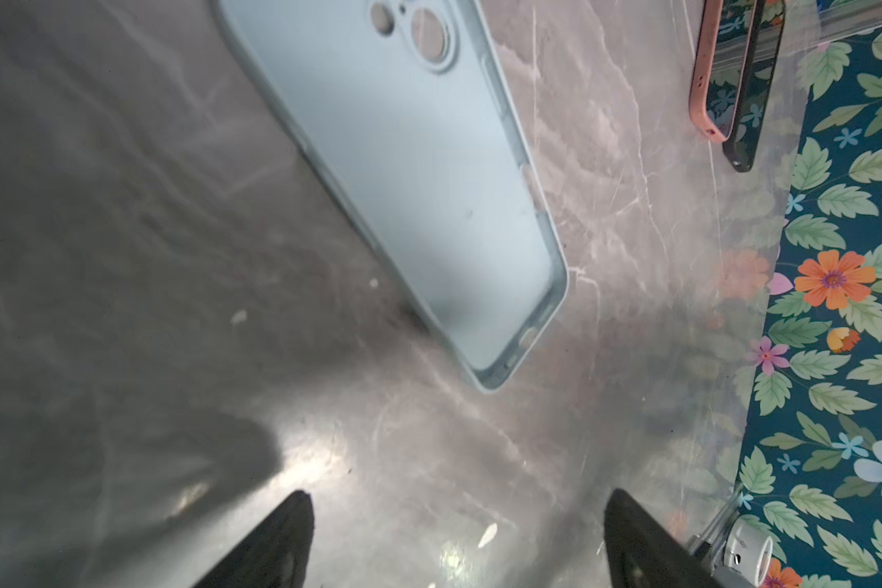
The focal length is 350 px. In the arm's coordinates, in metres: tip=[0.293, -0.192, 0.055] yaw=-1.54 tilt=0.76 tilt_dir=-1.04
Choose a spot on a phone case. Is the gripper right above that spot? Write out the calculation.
Phone case: at (401, 121)
Going straight down, the gripper lands at: (381, 448)
Gap right in the picture ≈ 0.007 m
Gap up in the picture ≈ 0.107 m
Picture right, in the arm's axes = (cos(yaw), sin(yaw)) = (cos(-1.54), sin(-1.54)) = (0.031, -1.000)
Picture up, in the arm's axes = (-sin(yaw), cos(yaw)) = (1.000, 0.031)
Move = gap right × picture right + gap up × picture up = 0.007 × (0.031, -1.000) + 0.107 × (1.000, 0.031) = (0.107, -0.004) m
Target = tip + move = (0.293, -0.192) + (0.107, -0.004) = (0.400, -0.196) m
Length of the move = √(0.107² + (-0.004)²) = 0.107 m
Lined up (within 0.02 m)? 0.107 ≥ 0.02, so no
